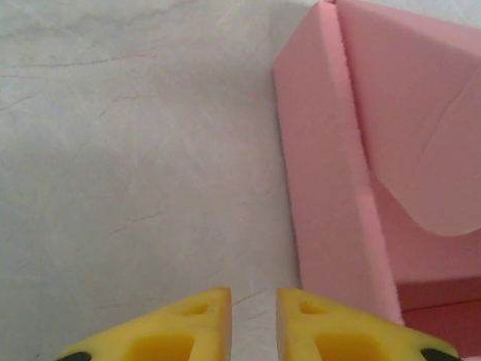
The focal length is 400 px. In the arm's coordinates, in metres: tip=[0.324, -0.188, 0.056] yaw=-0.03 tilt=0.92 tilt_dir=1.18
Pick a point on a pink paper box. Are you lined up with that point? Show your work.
Pink paper box: at (450, 121)
Where the gripper would land, going straight down: (203, 313)
Offset right in the picture ≈ 0.036 m
Offset up in the picture ≈ 0.040 m
Picture right, in the arm's axes = (cos(yaw), sin(yaw)) = (cos(-0.03), sin(-0.03)) = (1.000, -0.030)
Picture up, in the arm's axes = (-sin(yaw), cos(yaw)) = (0.030, 1.000)
Move = offset right · picture right + offset up · picture up = 0.036 · (1.000, -0.030) + 0.040 · (0.030, 1.000) = (0.037, 0.039) m
Target = tip + move = (0.324, -0.188) + (0.037, 0.039) = (0.361, -0.149) m
Length of the move = √(0.037² + 0.039²) = 0.054 m
Lined up (within 0.02 m)? 0.054 ≥ 0.02, so no
